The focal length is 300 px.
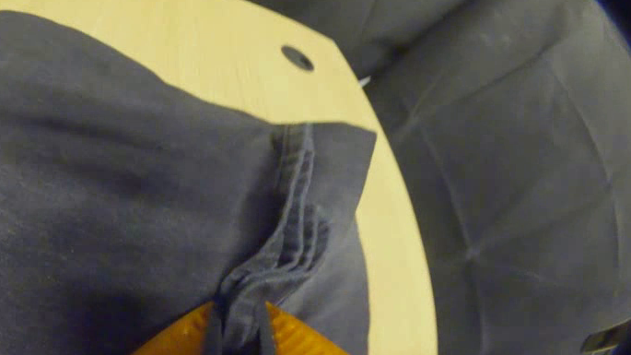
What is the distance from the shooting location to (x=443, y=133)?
711mm

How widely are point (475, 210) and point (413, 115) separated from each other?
0.32 metres

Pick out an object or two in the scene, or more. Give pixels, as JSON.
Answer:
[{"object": "dark grey jeans", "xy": [36, 214]}, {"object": "table", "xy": [297, 57]}]

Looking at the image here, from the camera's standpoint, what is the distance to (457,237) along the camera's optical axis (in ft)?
2.14

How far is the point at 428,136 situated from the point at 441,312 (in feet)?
1.60

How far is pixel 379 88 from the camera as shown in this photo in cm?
81.5

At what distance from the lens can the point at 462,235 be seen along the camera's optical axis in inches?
25.40

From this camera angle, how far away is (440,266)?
2.147 feet

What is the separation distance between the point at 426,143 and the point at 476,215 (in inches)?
9.51

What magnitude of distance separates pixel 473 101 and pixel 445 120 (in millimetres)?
100

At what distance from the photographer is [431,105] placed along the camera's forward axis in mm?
724

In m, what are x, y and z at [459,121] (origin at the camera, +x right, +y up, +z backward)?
(0.381, 0.162, -0.689)

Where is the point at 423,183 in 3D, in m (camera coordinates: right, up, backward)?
(0.285, -0.013, -0.739)

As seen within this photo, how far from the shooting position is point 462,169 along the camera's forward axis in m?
0.68

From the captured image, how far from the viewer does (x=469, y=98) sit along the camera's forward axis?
674 mm
